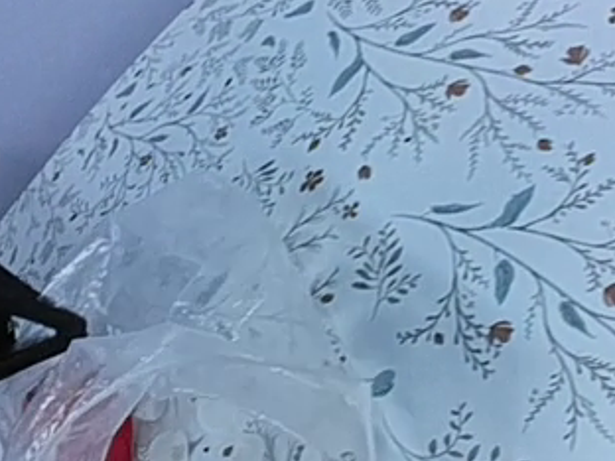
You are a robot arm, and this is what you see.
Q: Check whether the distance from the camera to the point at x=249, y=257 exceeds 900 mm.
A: No.
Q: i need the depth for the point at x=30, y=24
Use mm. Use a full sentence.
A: The distance between the lens and the point at x=30, y=24 is 691 mm.
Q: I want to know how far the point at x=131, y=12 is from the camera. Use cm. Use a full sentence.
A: The point at x=131, y=12 lies at roughly 74.9 cm from the camera.
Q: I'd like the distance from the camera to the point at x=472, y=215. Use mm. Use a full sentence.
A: The point at x=472, y=215 sits 329 mm from the camera.
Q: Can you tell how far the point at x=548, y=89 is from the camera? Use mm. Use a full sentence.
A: The point at x=548, y=89 appears at a camera distance of 344 mm.
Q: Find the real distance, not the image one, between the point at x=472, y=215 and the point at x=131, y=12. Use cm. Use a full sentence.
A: The distance from the point at x=472, y=215 to the point at x=131, y=12 is 56.9 cm.
